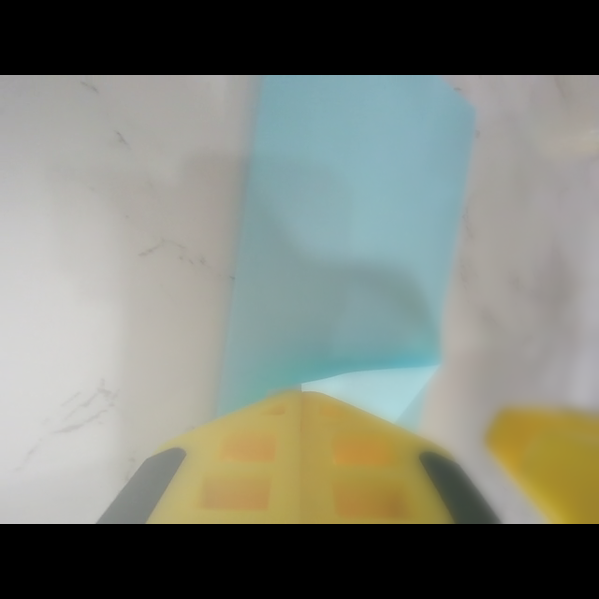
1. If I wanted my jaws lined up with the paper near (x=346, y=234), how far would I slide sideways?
right: 0.013 m
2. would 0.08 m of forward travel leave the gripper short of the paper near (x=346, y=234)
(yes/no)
no
